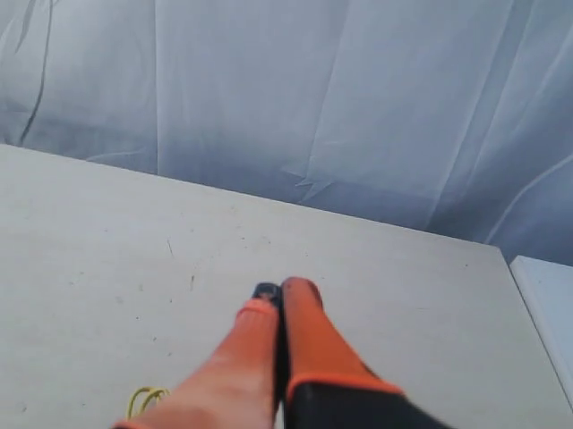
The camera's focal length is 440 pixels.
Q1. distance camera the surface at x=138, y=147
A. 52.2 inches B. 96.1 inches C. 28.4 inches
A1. C. 28.4 inches

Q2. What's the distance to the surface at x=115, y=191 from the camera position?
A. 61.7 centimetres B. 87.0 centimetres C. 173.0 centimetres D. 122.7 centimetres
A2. A. 61.7 centimetres

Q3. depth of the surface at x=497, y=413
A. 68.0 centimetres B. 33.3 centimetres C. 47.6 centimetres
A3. C. 47.6 centimetres

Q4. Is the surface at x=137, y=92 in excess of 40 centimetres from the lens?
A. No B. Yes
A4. B. Yes

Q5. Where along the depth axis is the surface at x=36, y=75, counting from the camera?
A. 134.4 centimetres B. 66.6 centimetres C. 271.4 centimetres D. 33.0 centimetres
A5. B. 66.6 centimetres

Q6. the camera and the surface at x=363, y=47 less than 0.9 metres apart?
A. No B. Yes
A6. B. Yes

